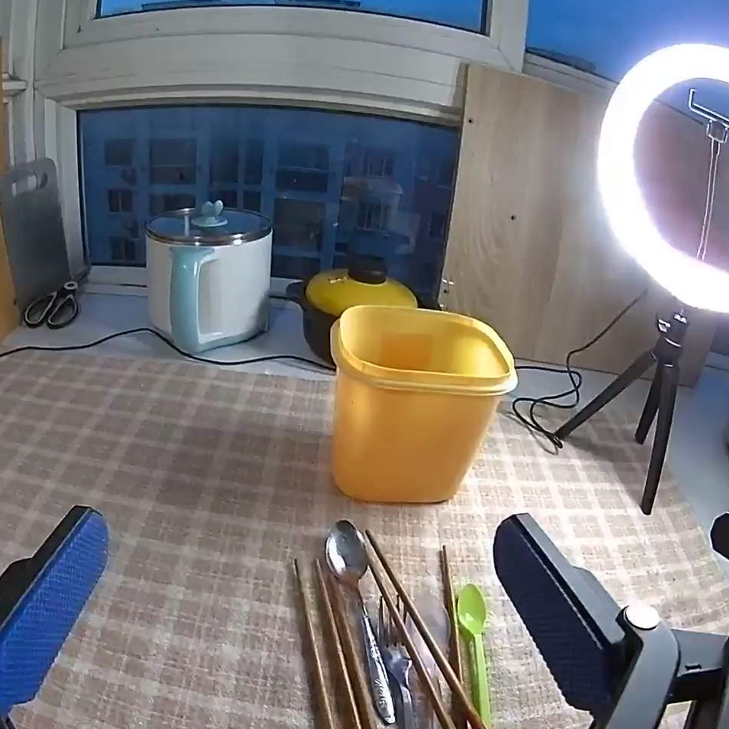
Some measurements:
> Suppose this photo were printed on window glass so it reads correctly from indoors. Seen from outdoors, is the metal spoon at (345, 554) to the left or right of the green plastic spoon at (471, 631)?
Right
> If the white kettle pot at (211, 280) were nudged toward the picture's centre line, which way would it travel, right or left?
Right
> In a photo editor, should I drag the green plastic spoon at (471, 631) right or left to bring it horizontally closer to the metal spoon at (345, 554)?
Left
